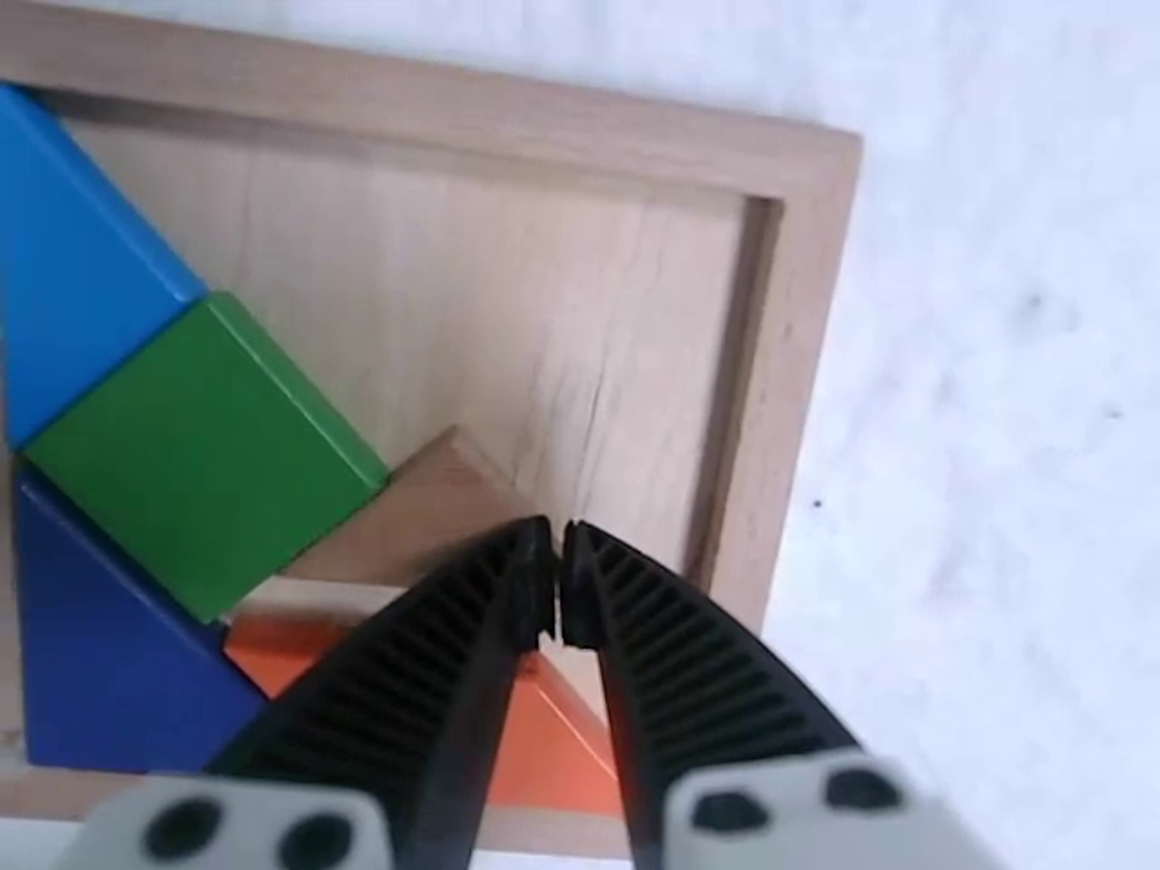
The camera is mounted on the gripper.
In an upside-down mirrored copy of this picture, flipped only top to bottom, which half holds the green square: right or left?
left
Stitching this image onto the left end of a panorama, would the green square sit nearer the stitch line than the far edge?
no
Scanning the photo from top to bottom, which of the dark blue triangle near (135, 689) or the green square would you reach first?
the green square
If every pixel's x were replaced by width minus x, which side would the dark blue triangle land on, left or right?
right
